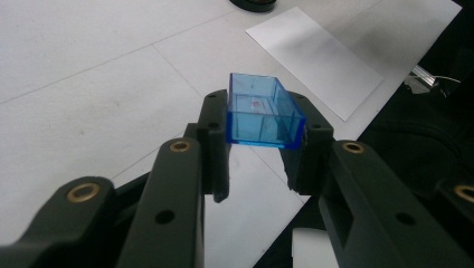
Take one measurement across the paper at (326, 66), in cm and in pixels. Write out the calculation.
Physical span ≈ 14.7 cm
Endpoints: (274, 18), (364, 100)
Span in pixels = √((364 − 274)² + (100 − 18)²) = 122 px
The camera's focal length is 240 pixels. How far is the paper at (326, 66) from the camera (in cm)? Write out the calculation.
Depth = focal length × physical span ÷ span in pixels = 240 × 14.7 ÷ 122 = 28.9 cm
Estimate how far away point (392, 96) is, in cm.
31.4
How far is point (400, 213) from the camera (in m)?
0.06
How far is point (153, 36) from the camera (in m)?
0.24
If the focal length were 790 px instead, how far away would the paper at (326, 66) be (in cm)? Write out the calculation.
Depth = focal length × physical span ÷ span in pixels = 790 × 14.7 ÷ 122 = 95.2 cm
